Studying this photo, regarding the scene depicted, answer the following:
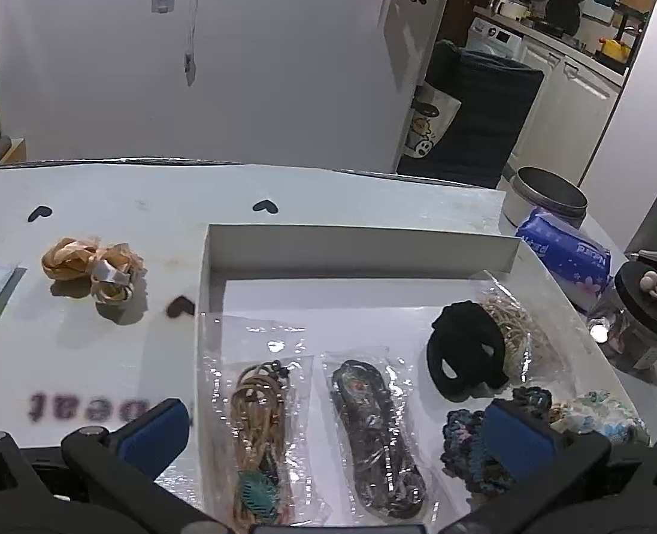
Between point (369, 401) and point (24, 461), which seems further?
point (369, 401)

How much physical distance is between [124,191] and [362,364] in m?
0.34

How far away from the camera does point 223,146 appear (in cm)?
116.1

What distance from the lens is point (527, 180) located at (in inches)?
22.85

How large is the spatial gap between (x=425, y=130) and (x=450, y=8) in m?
2.24

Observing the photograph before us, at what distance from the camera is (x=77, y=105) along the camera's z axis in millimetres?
1003

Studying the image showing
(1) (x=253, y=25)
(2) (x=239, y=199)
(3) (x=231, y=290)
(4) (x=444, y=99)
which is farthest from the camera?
(4) (x=444, y=99)

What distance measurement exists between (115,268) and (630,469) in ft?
1.14

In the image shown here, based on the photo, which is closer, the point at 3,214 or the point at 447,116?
the point at 3,214

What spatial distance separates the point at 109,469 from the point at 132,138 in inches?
47.03

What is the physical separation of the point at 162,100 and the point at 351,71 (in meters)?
0.49

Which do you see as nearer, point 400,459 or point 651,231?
point 400,459

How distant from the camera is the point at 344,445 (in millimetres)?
288

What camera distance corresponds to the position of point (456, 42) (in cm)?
291.8

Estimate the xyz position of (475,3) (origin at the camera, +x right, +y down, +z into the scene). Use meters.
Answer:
(1.051, -1.942, 2.734)

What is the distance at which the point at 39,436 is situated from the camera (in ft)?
0.80

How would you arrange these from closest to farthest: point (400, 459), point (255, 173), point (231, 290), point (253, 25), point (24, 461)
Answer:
1. point (24, 461)
2. point (400, 459)
3. point (231, 290)
4. point (255, 173)
5. point (253, 25)

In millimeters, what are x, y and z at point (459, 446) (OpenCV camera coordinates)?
(86, 118, 269)

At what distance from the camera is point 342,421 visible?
300 mm

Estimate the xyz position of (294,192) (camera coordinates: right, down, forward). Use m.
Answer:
(-0.040, -0.089, 0.525)

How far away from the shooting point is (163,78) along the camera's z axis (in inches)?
39.80

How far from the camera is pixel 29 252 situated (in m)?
0.37

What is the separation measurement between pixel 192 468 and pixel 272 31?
1013mm
